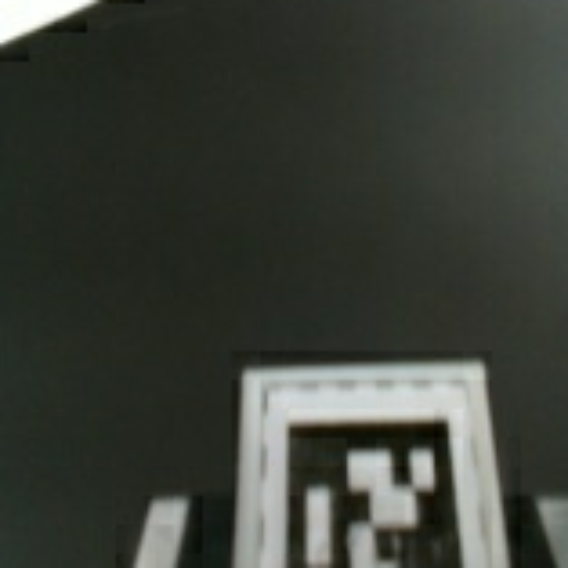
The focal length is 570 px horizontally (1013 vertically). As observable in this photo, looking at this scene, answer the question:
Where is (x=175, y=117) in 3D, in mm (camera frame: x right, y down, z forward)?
(-33, -28, 174)

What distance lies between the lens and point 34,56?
6.94 inches

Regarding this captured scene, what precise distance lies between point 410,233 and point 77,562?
11.1 centimetres

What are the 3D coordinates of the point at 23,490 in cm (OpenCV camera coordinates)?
(-7.5, 3.3, 17.4)

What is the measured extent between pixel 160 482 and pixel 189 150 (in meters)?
0.06

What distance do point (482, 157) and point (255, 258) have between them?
0.07m

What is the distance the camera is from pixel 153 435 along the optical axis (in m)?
0.17

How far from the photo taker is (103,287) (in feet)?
0.57

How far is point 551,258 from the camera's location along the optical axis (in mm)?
167

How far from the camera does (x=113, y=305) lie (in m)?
0.17

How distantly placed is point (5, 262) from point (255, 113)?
7.7cm

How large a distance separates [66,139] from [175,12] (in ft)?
0.13

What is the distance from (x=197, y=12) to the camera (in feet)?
0.57

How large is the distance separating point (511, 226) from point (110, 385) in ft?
0.40

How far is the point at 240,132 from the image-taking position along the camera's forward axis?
0.17 m

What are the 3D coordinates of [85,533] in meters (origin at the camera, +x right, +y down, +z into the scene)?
(-0.057, 0.040, 0.172)

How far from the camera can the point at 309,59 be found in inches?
6.78

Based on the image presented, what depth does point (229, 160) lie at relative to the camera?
17.3 centimetres
